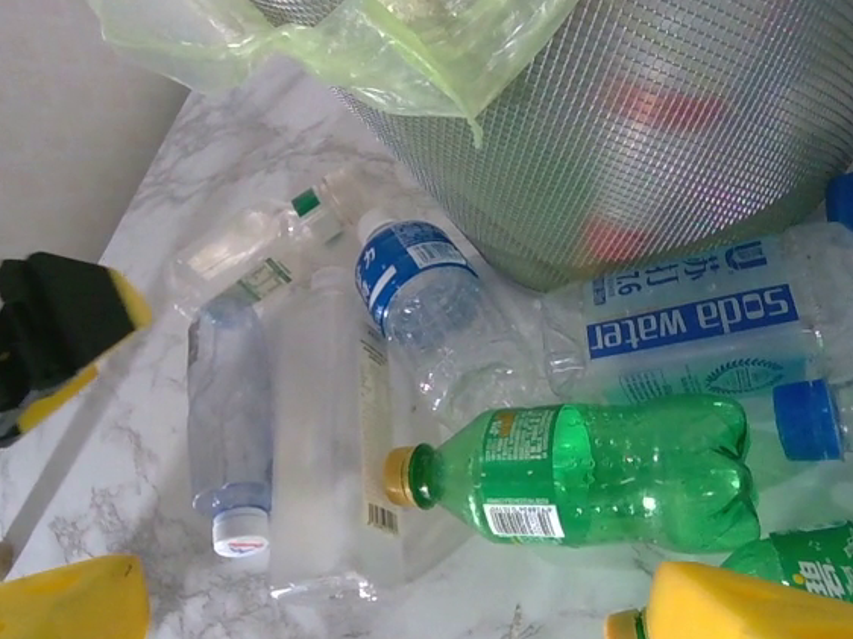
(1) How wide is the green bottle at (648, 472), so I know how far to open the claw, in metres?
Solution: I'd estimate 0.057 metres.
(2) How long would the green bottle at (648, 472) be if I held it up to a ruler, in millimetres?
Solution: Best guess, 154 millimetres.
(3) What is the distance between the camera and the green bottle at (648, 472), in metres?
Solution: It's roughly 0.224 metres from the lens.
